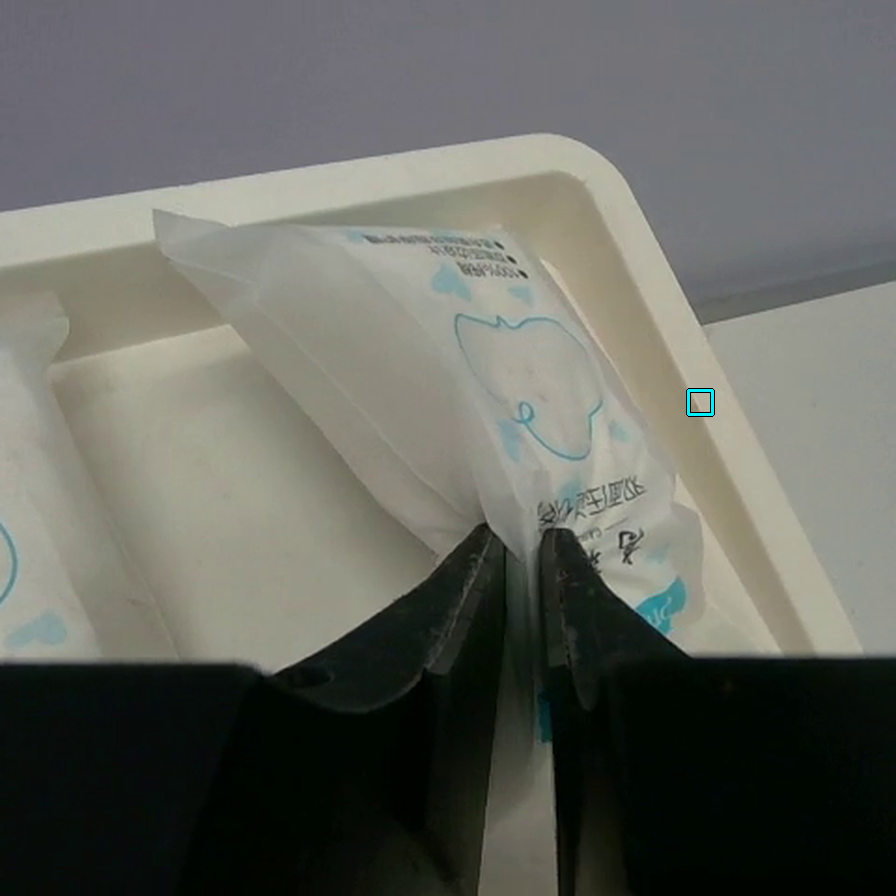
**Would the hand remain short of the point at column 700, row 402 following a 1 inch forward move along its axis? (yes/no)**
yes

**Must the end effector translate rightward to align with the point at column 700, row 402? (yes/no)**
yes

